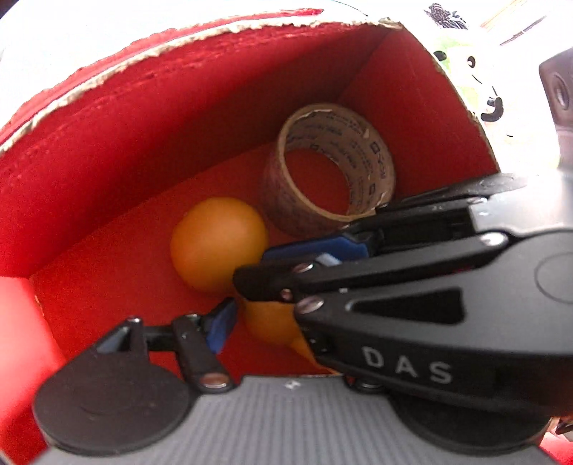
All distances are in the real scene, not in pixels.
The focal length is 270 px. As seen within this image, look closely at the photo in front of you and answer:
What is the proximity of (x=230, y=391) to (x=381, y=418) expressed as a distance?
36 mm

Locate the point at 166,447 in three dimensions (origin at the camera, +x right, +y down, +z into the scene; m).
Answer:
(-0.025, 0.041, 0.035)

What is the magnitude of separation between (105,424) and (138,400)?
0.012m

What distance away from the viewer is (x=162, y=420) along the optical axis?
42 mm

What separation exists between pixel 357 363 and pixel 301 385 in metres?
0.015

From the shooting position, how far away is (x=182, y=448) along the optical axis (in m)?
0.035

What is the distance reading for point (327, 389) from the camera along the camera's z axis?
56 millimetres

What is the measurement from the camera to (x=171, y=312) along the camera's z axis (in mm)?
152

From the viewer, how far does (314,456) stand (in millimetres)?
36

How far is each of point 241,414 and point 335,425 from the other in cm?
2.0

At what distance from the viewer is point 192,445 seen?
1.44 inches

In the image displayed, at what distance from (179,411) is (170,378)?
0.043 feet

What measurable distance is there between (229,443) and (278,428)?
0.011 meters

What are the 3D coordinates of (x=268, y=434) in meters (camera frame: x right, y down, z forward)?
(-0.005, 0.039, 0.041)

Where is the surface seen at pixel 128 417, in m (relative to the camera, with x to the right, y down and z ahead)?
(-0.037, 0.040, 0.039)

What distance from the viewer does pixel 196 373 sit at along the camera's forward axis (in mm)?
61

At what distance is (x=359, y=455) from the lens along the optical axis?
0.036 m

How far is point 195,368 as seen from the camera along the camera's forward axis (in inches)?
2.50
